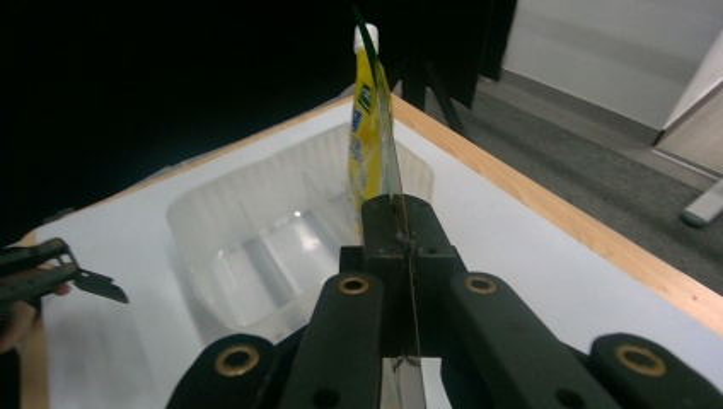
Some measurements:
Q: i need the depth for the surface at x=555, y=302
Use cm. Number only.
A: 35.1
Q: How far apart are the surface at x=590, y=121 and the surface at x=665, y=322 in real space, point to point? Use cm. Number only.
A: 155.2
Q: Work out which of the surface at x=590, y=121 and the surface at x=665, y=322 is closer to the camera.
A: surface at x=665, y=322
Q: Check: the surface at x=674, y=304 nearer than 60 cm to camera?
A: yes
